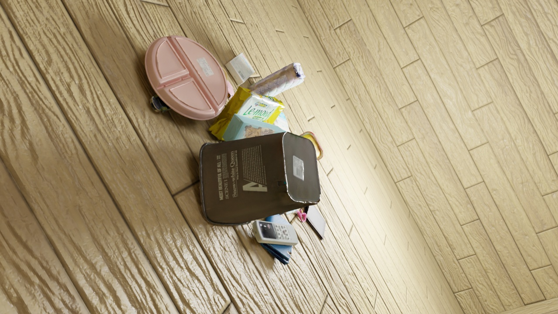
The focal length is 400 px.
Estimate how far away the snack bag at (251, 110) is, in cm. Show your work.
Opposite edges: (254, 93), (220, 140)
Real size ≈ 16.7 cm
Size in pixels = √((254 - 220)² + (140 - 93)²) = 58 px
Distance = focal length · real size / size in pixels = 400 · 16.7 / 58 = 115.2 cm
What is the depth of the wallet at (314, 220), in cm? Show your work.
Opposite edges: (310, 205), (321, 239)
Real size ≈ 12.3 cm
Size in pixels = √((321 - 310)² + (239 - 205)²) = 36 px
Distance = focal length · real size / size in pixels = 400 · 12.3 / 36 = 136.7 cm
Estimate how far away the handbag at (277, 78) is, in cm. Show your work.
Opposite edges: (251, 90), (301, 65)
Real size ≈ 20.1 cm
Size in pixels = √((301 - 251)² + (90 - 65)²) = 56 px
Distance = focal length · real size / size in pixels = 400 · 20.1 / 56 = 143.6 cm
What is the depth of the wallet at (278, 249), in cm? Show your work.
Opposite edges: (270, 216), (284, 264)
Real size ≈ 14.0 cm
Size in pixels = √((284 - 270)² + (264 - 216)²) = 50 px
Distance = focal length · real size / size in pixels = 400 · 14.0 / 50 = 112.0 cm
